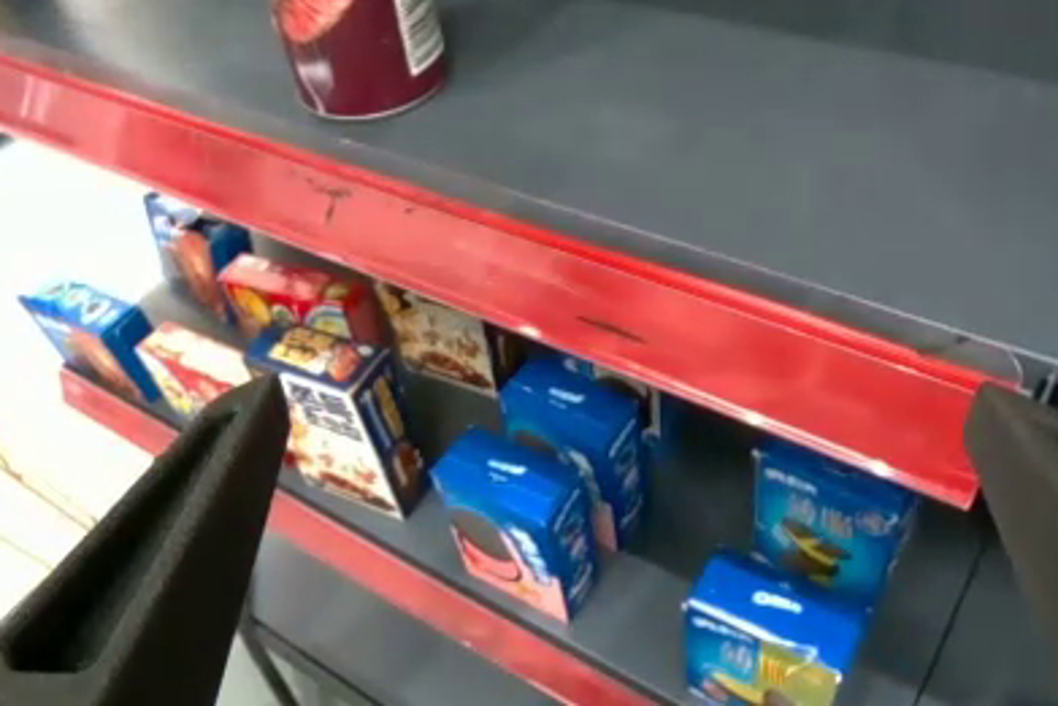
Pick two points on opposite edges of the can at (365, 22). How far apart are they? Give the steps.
Real size ≈ 6.2 cm
Edges: (282, 42), (435, 6)
Size in pixels = √((435 - 282)² + (42 - 6)²) = 157 px
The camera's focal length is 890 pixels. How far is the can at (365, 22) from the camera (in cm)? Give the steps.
Distance from the camera = focal length × real size / size in pixels = 890 × 6.2 / 157 = 35.1 cm
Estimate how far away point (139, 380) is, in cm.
82.7
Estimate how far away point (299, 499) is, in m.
0.757
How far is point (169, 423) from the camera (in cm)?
84.1
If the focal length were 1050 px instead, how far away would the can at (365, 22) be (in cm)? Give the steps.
Distance from the camera = focal length × real size / size in pixels = 1050 × 6.2 / 157 = 41.5 cm
